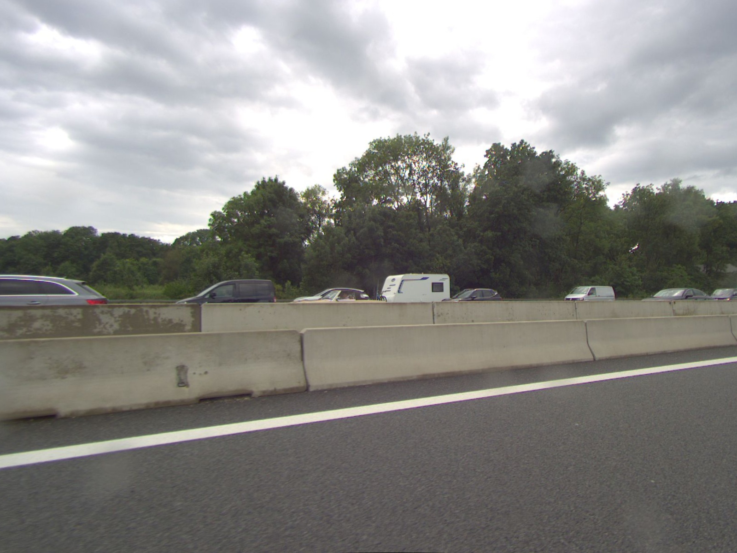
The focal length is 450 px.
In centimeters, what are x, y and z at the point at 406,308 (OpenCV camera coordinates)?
(104, 84, 1224)

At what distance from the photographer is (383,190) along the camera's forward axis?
54406 millimetres

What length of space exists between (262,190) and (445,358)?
4782cm

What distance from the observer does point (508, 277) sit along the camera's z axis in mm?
52700

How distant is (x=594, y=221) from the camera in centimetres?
6299

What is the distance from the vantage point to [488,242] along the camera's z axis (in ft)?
174

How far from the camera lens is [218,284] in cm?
4186

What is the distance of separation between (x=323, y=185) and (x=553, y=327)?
64.2 meters

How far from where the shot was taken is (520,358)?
7.97m

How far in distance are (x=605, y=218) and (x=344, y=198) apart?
128 feet

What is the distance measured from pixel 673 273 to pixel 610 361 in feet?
255

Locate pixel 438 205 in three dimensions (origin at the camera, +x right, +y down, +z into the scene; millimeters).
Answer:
(9903, -9608, 63126)

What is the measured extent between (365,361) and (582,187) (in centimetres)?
6901

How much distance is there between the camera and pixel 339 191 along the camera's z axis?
208 feet

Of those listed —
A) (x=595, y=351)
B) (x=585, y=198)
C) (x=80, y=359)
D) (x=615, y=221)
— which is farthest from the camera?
(x=615, y=221)

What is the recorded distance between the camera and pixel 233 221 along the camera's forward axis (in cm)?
5122

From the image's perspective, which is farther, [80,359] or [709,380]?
[709,380]

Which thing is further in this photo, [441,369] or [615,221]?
[615,221]

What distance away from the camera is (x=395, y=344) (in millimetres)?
6998

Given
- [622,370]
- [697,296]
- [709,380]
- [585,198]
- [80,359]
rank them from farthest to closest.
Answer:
[585,198] > [697,296] > [622,370] > [709,380] > [80,359]

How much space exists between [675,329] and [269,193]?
153 feet

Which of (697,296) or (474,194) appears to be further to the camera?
(474,194)

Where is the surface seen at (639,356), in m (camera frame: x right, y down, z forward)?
(5.39, 1.52, 8.68)
